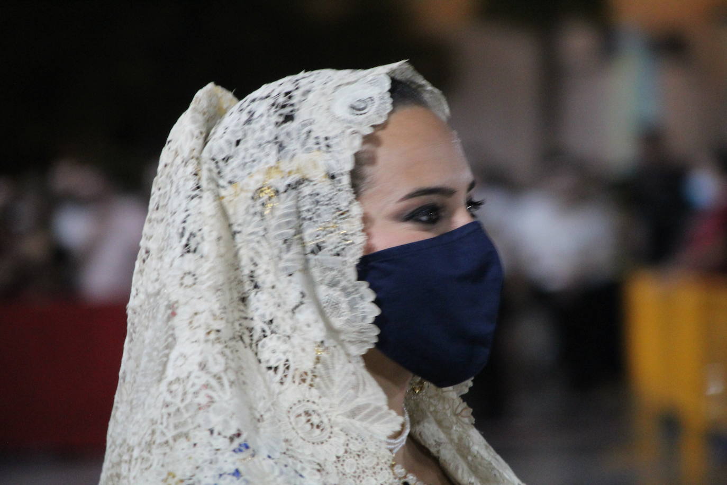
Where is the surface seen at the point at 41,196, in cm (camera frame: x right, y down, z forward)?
(-242, -34, 1255)

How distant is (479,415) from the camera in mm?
12547

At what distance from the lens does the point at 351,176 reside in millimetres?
2916

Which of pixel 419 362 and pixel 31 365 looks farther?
pixel 31 365

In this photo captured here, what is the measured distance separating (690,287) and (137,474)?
6.85 meters

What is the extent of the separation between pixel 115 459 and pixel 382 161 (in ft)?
2.30

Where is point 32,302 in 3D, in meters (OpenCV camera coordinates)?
(-2.10, 0.38, 10.58)

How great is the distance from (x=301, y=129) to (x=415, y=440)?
912mm

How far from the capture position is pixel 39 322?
34.1 feet

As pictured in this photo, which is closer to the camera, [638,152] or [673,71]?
[638,152]

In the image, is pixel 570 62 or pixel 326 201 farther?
pixel 570 62

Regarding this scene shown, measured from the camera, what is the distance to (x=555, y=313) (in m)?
13.4

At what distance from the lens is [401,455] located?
3.28 metres

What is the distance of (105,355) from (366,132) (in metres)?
7.51

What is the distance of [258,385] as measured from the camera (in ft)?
8.95

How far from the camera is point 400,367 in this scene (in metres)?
3.12

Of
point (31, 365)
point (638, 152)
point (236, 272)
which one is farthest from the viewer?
point (638, 152)

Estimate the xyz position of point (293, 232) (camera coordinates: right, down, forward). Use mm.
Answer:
(-119, -18, 2838)

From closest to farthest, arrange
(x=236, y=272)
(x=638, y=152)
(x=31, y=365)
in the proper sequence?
(x=236, y=272) < (x=31, y=365) < (x=638, y=152)

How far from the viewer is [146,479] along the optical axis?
2617mm

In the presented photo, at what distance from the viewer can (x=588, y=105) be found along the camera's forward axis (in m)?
22.3

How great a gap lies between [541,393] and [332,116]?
11619 mm

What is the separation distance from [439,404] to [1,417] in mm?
7249
